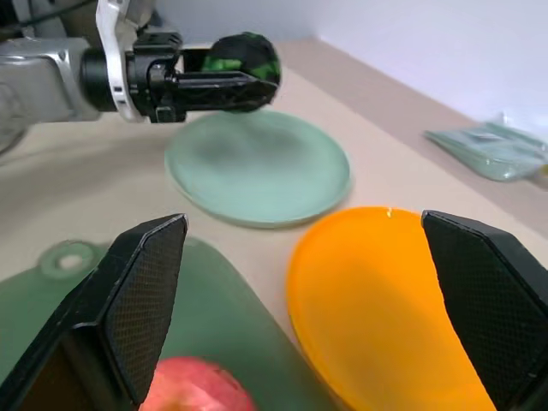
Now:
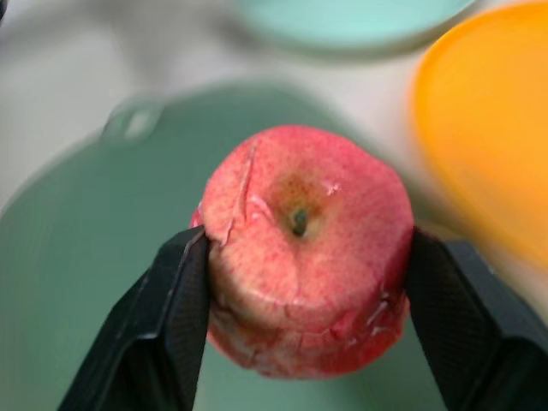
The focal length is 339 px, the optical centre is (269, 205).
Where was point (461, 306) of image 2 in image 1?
on the gripper
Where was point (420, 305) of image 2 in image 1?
on the gripper
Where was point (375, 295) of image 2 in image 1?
out of view
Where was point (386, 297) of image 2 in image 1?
out of view
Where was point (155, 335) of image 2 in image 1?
on the gripper
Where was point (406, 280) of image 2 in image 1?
out of view
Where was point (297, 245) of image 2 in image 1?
out of view
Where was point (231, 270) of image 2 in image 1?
out of view
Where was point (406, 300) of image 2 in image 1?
out of view
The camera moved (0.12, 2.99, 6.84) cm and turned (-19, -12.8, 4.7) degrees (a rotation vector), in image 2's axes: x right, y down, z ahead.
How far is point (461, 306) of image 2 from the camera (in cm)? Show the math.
Same point in image 1: it moves with the camera, so can't triangulate
Depth: about 6.5 cm
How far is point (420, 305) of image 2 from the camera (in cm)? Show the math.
Same point in image 1: it moves with the camera, so can't triangulate
Depth: about 8.0 cm
